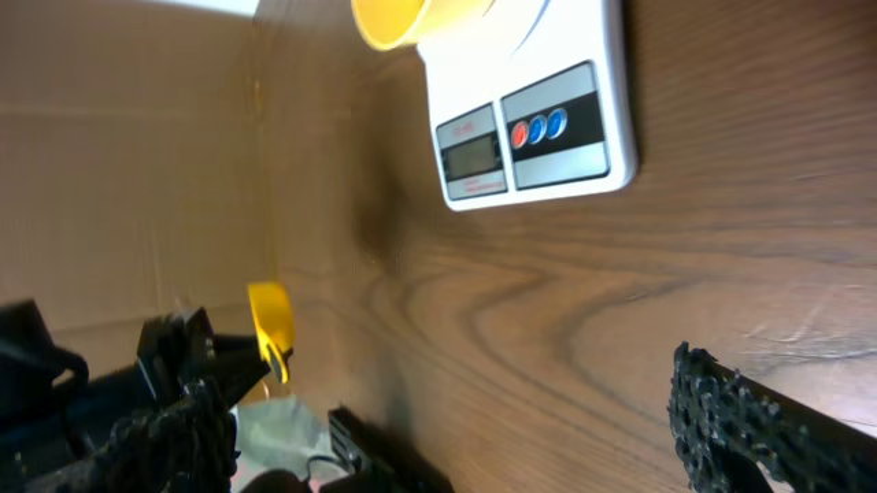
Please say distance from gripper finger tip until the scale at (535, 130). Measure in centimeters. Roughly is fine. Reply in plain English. Right now, the scale at (535, 130) is 18 cm from the gripper tips.
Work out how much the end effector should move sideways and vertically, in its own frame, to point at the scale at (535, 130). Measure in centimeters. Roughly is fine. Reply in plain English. To line the gripper up with the scale at (535, 130) in its own frame, it should move 5 cm right and 3 cm up.
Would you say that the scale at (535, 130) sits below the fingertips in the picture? No.
